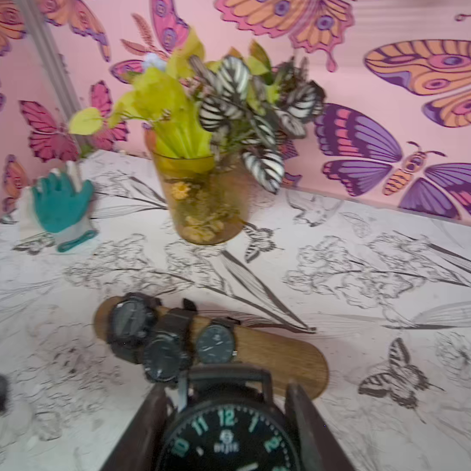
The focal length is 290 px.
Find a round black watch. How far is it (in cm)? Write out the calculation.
Location: (226, 454)
Edges: (164, 432), (293, 432)
Size in pixels = 293 − 164 = 129 px
Physical size ≈ 3.3 cm
Distance = focal length × physical size / size in pixels = 290 × 3.3 / 129 = 7.4 cm
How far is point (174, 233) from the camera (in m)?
0.538
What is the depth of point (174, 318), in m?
0.299
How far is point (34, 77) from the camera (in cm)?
68.2
